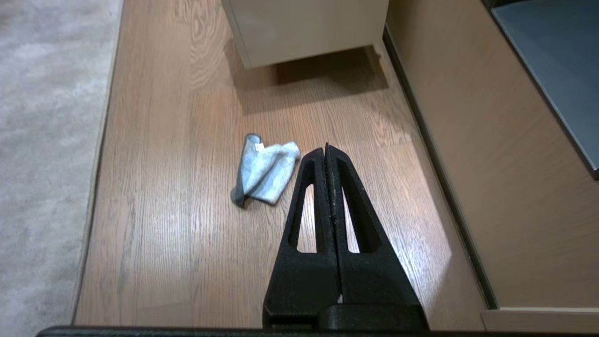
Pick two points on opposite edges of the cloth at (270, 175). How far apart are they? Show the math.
Real size ≈ 12.6 cm
Edges: (239, 167), (288, 180)
Apparent size = √((288 - 239)² + (180 - 167)²) = 51 px
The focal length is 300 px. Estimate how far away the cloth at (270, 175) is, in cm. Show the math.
Depth = focal length · real size / apparent size = 300 · 12.6 / 51 = 74.1 cm
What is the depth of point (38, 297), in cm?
69.3
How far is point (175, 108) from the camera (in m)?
0.912
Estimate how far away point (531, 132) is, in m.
0.415
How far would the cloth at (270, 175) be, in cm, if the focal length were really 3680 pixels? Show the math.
Depth = focal length · real size / apparent size = 3680 · 12.6 / 51 = 909.2 cm
